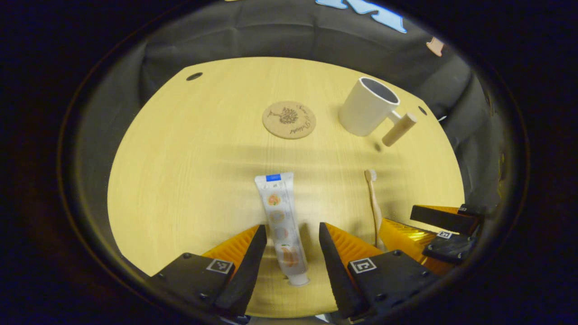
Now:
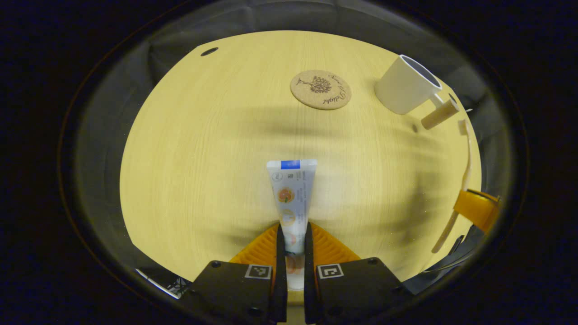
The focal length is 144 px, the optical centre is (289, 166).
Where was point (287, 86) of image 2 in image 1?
[259, 118]
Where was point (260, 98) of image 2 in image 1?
[236, 129]
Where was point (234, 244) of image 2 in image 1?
hidden
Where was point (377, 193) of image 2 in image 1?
[343, 210]
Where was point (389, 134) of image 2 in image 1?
[351, 156]
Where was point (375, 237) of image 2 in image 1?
hidden
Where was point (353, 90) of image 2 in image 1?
[318, 118]
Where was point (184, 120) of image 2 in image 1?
[169, 146]
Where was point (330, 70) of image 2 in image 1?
[299, 100]
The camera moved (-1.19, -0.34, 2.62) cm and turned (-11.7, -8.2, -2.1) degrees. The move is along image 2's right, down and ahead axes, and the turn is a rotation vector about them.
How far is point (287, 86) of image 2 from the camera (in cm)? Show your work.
Match in image 1: (259, 118)
Lens distortion: too large to triangulate
Depth ~ 18.6 cm
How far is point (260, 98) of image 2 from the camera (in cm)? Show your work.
Match in image 1: (236, 129)
Lens distortion: too large to triangulate
Depth ~ 18.2 cm
